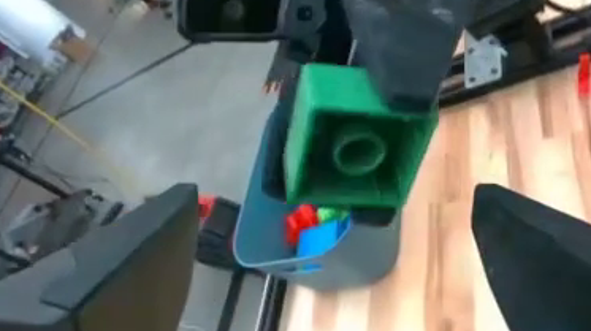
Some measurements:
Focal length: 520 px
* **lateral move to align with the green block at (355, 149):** right: 6 mm
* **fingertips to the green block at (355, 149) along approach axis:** 24 mm
